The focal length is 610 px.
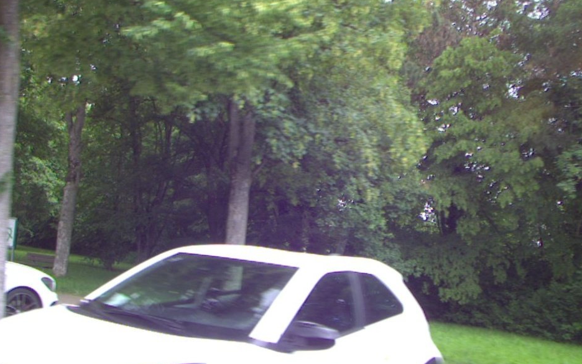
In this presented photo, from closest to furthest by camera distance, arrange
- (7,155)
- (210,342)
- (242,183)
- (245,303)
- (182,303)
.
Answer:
(210,342) → (182,303) → (245,303) → (7,155) → (242,183)

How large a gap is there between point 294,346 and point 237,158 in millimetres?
10984

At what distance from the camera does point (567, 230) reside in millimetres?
26125

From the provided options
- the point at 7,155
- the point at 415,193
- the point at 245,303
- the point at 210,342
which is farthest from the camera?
the point at 415,193

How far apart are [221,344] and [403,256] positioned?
2231cm

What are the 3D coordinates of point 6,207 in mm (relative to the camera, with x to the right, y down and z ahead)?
(-2597, 229, 5572)

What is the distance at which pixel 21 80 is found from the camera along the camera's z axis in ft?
19.2

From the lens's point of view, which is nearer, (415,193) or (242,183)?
(242,183)

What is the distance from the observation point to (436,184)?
22937 mm

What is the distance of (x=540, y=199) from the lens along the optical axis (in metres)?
22.0

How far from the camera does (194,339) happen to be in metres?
2.96

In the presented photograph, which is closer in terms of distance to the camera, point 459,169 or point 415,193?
point 415,193

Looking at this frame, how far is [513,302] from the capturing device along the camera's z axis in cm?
2359

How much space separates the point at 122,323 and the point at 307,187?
15.6m

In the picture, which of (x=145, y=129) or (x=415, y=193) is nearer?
(x=415, y=193)

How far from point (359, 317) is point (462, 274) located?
20.0 meters

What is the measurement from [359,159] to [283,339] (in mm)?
11485

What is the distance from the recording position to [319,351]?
3.09 metres

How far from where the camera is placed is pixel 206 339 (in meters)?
3.01

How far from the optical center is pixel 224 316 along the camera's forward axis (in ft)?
15.3

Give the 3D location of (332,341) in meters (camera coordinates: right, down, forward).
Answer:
(0.22, 0.80, 3.11)

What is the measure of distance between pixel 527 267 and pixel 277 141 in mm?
16942

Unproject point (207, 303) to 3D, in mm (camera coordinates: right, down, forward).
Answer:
(-682, 958, 4918)
